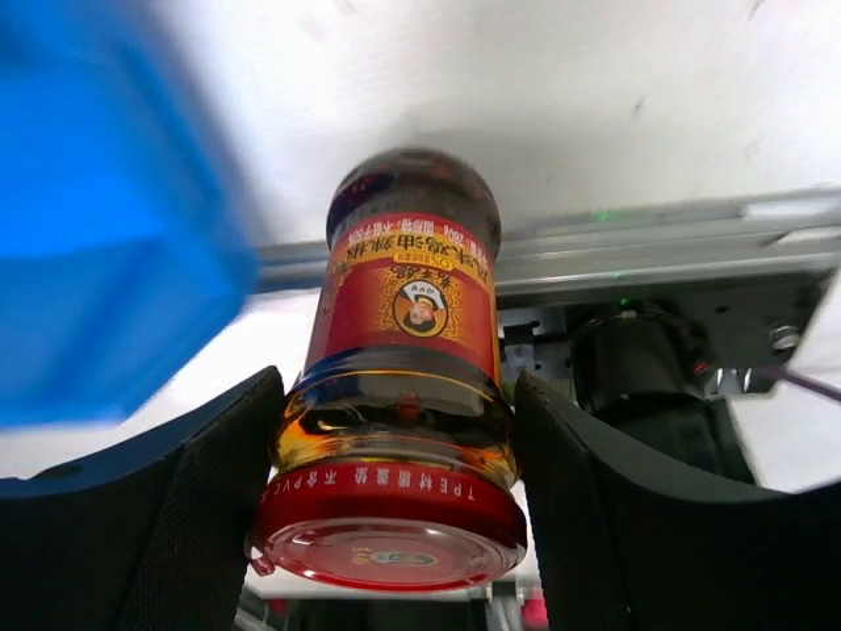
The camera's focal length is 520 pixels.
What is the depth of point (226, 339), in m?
0.34
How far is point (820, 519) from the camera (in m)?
0.04
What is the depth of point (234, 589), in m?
0.11
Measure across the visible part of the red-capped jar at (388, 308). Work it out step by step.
Actual span: about 13.6 cm
Edges: (388, 153), (388, 590)
Span in pixels = 590 - 153 = 437 px
